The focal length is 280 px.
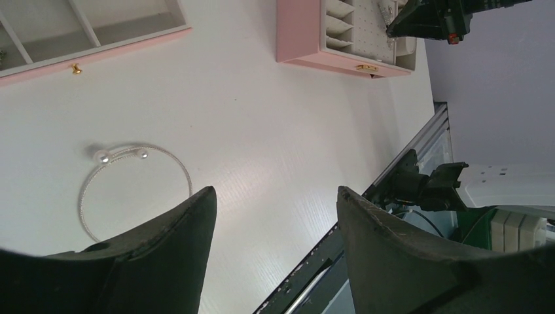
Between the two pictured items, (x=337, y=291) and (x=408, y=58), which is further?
(x=337, y=291)

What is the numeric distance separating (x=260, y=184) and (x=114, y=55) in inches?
8.90

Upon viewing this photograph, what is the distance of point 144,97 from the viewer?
0.935 feet

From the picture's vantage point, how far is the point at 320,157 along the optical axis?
1.520 ft

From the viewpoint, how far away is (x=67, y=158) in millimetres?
250

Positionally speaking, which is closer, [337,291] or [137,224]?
[137,224]

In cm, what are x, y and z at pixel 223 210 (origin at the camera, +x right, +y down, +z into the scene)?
(-7.1, 6.7, 35.8)

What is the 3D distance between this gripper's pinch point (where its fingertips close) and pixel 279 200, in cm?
27.1

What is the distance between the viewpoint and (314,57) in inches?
13.71

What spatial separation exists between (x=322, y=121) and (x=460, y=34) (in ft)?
0.690

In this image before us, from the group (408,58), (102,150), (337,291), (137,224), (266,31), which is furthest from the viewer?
(337,291)

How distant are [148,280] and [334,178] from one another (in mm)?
440

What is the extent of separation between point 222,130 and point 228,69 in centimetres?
7.4

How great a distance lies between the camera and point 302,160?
17.18 inches

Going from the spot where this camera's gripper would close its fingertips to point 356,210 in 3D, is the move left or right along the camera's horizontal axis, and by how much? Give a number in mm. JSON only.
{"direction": "right", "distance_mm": 32}

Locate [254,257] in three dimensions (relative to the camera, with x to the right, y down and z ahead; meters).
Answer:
(-0.035, 0.141, 0.399)

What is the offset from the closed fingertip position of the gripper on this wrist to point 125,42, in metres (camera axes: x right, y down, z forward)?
(-0.133, -0.119, 0.095)

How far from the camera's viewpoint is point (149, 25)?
278 millimetres

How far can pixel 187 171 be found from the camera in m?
0.323

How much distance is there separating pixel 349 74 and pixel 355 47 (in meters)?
0.115

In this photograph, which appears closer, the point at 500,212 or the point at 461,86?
the point at 461,86

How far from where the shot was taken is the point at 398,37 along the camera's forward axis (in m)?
0.439

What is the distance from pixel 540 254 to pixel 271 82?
36.8cm

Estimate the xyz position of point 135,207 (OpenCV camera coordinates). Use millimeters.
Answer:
(-149, 51, 292)

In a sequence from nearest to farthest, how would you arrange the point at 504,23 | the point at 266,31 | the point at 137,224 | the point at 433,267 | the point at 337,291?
the point at 433,267 → the point at 137,224 → the point at 266,31 → the point at 337,291 → the point at 504,23

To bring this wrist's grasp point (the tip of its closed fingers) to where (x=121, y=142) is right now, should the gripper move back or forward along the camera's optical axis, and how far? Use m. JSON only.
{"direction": "forward", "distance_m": 0.127}

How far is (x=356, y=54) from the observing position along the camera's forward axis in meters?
0.376
